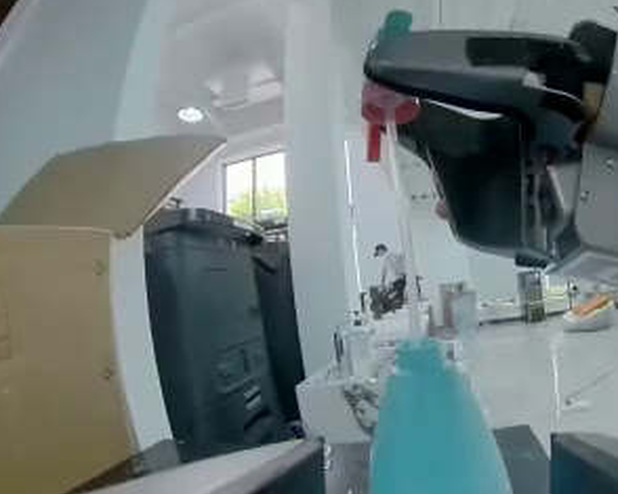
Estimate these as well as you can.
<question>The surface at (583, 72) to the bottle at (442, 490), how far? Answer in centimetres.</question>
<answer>about 21 centimetres</answer>
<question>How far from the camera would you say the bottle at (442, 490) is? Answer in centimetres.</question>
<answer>about 11 centimetres</answer>
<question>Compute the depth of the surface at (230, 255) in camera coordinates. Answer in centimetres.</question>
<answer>about 115 centimetres</answer>
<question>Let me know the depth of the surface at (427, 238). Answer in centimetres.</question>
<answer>about 529 centimetres</answer>
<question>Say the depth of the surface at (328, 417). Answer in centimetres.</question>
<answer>about 75 centimetres</answer>
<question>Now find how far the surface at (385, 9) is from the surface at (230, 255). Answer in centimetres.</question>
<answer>about 192 centimetres</answer>
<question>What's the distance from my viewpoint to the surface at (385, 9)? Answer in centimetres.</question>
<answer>about 190 centimetres</answer>
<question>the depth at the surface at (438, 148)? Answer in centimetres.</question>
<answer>about 17 centimetres</answer>
